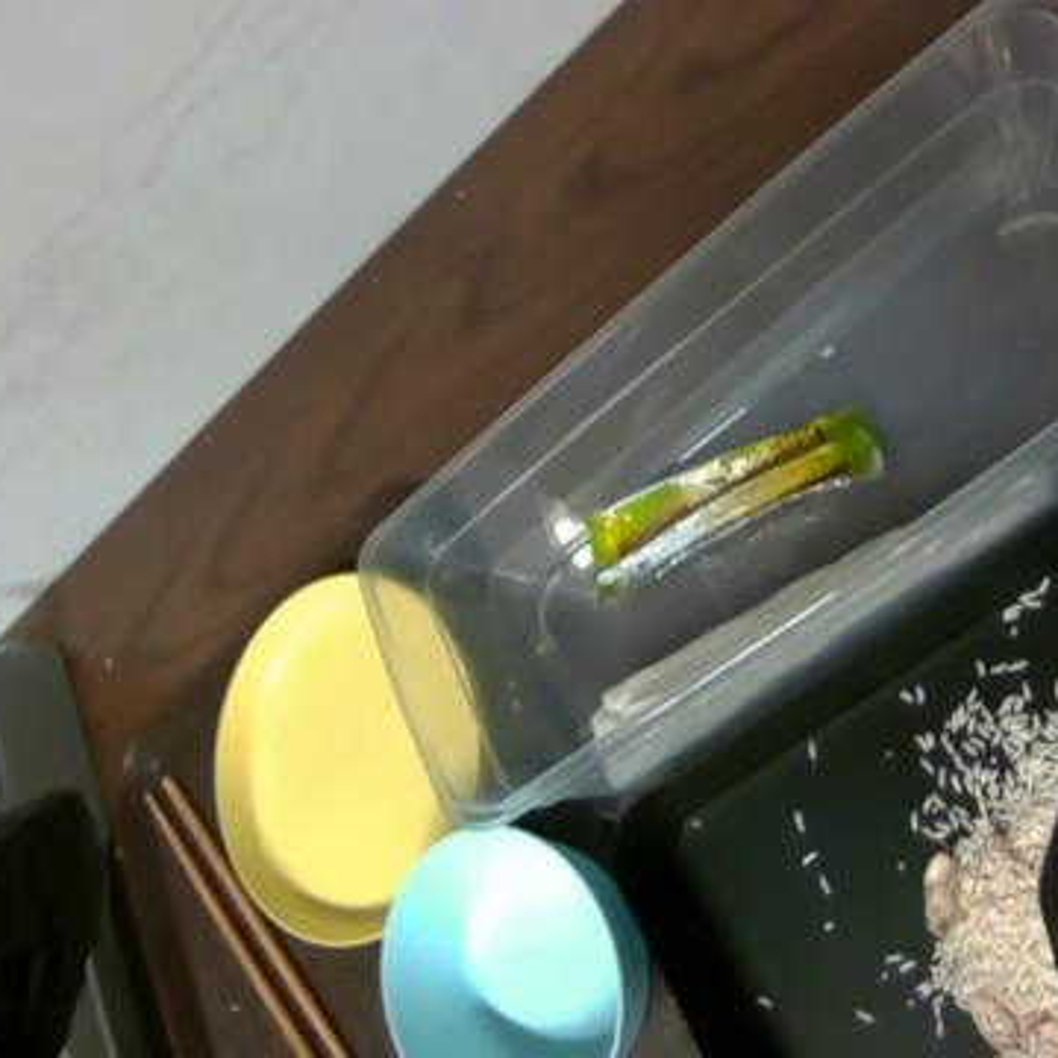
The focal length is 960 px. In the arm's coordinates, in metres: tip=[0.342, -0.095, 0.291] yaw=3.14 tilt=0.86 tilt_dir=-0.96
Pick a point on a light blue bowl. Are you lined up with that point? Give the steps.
Light blue bowl: pixel (515, 956)
Going straight down, the gripper lands at: (1024, 793)
Error right in the image ≈ -0.216 m
Error up in the image ≈ -0.076 m
Image right, in the arm's axes = (cos(yaw), sin(yaw)) = (cos(3.14), sin(3.14)) = (-1.000, 0.002)
Image up, in the arm's axes = (-sin(yaw), cos(yaw)) = (-0.002, -1.000)
Move = error right × image right + error up × image up = -0.216 × (-1.000, 0.002) + (-0.076) × (-0.002, -1.000) = (0.216, 0.076) m
Goal = tip + move = (0.342, -0.095) + (0.216, 0.076) = (0.558, -0.019) m
Distance to move = √(0.216² + 0.076²) = 0.229 m
Lined up (within 0.02 m)? 0.229 ≥ 0.02, so no
